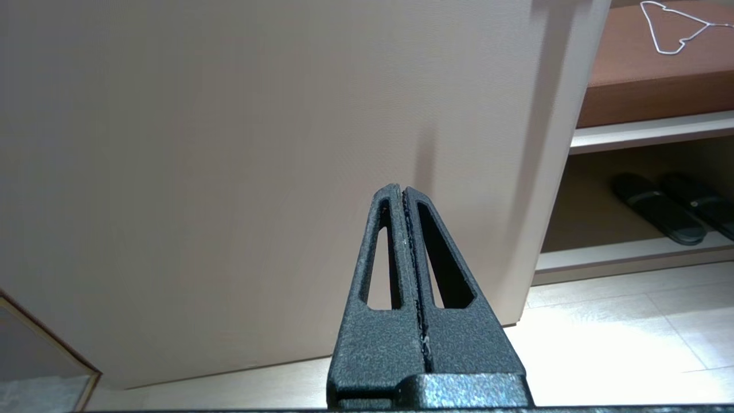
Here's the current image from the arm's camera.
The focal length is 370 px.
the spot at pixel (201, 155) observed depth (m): 0.502
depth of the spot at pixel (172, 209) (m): 0.551
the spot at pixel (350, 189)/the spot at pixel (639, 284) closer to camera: spot at pixel (350, 189)
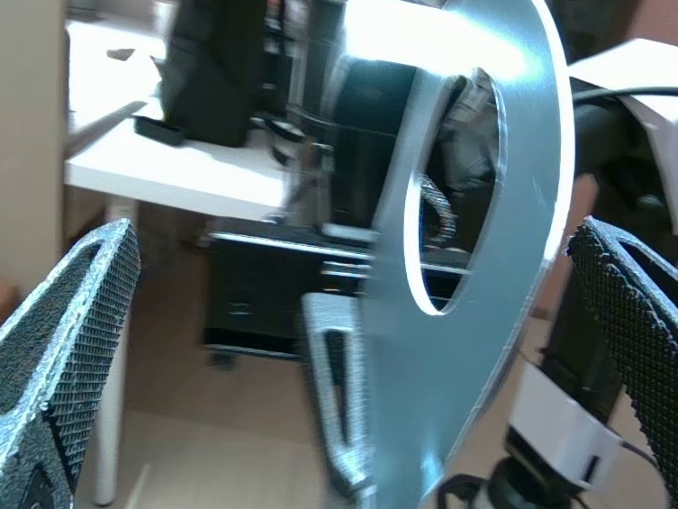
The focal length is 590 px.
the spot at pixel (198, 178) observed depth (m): 0.831
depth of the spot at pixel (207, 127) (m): 0.962
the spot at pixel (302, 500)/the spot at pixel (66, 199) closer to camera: spot at pixel (66, 199)
